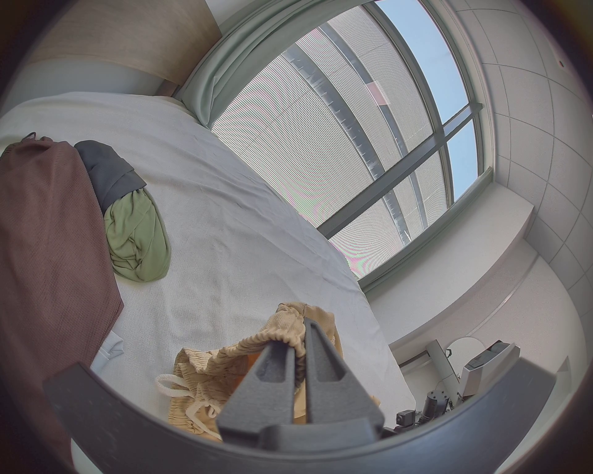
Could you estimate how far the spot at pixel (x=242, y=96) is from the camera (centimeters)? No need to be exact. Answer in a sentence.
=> The spot at pixel (x=242, y=96) has a depth from the camera of 78 cm.
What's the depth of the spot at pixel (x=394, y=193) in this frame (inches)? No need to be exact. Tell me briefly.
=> The spot at pixel (x=394, y=193) sits 55 in from the camera.
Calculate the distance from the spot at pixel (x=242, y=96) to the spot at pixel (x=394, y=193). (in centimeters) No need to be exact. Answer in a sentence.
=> The spot at pixel (x=242, y=96) and the spot at pixel (x=394, y=193) sit about 151 cm from each other.
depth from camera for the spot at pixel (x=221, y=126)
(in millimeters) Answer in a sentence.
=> The camera is separated from the spot at pixel (x=221, y=126) by 867 mm.
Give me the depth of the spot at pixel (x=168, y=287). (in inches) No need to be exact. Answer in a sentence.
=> The spot at pixel (x=168, y=287) lies at roughly 7 in from the camera.
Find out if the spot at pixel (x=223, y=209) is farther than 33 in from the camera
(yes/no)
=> no
